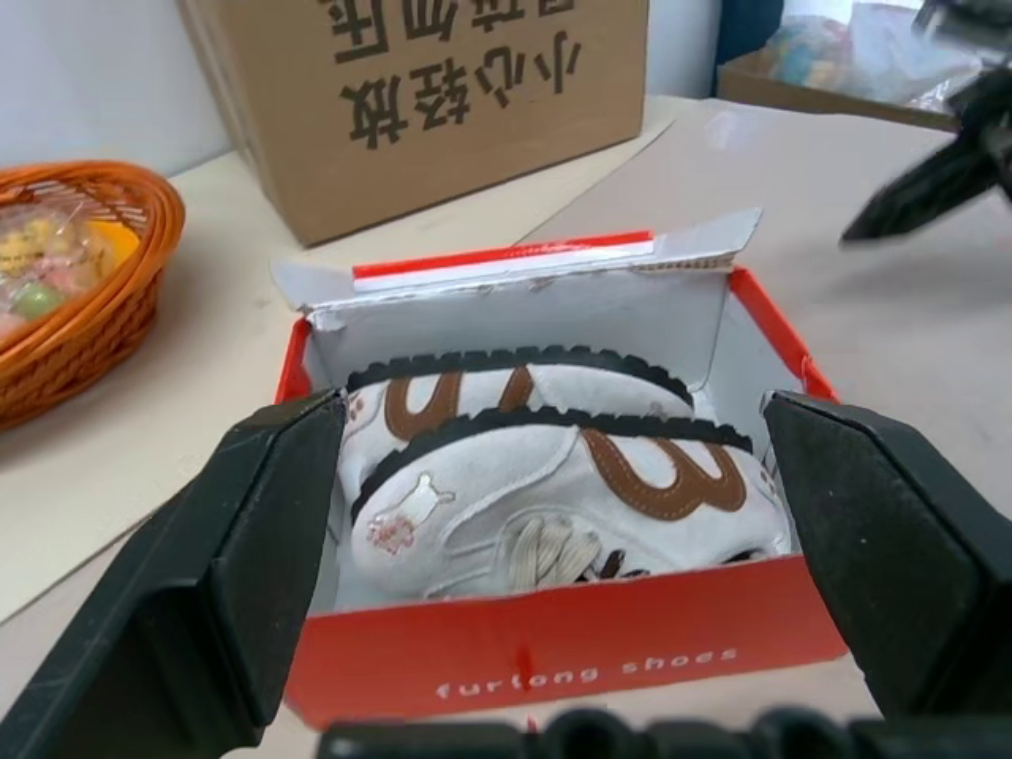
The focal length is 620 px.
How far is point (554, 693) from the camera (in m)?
0.211
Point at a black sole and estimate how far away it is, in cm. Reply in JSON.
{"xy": [462, 427], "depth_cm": 21.0}
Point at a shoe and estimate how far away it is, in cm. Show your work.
Location: (497, 505)
Edge pixels: (353, 521), (762, 468)
Span in pixels = sqrt((762 - 353)^2 + (521 - 468)^2) = 412 px
True span ≈ 14.0 cm
Distance = focal length * true span / span in pixels = 620 * 14.0 / 412 = 21.1 cm
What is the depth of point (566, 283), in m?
0.262
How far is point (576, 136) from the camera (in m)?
0.531
